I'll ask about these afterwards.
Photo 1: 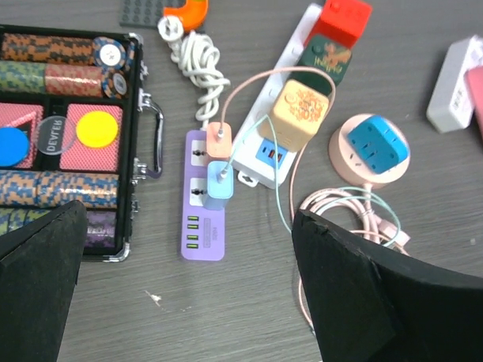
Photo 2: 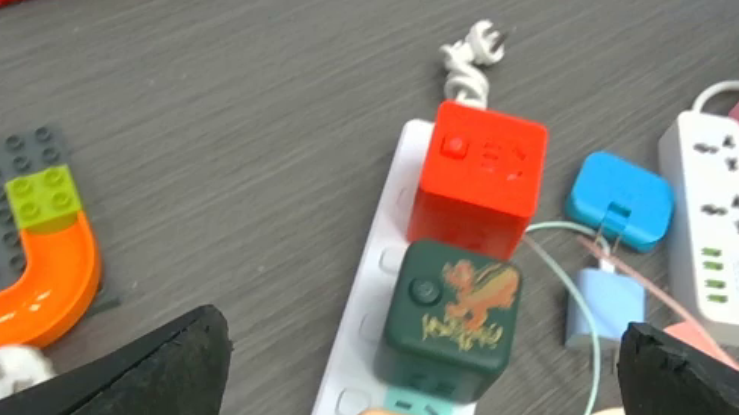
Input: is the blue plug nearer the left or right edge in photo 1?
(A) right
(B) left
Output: A
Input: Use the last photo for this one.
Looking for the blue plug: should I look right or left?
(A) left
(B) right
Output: B
